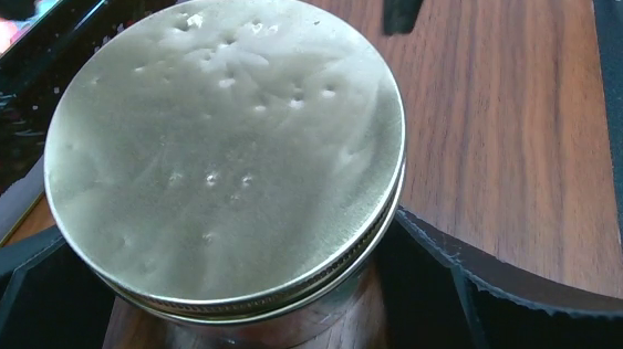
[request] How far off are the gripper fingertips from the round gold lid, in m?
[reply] ~0.062 meters
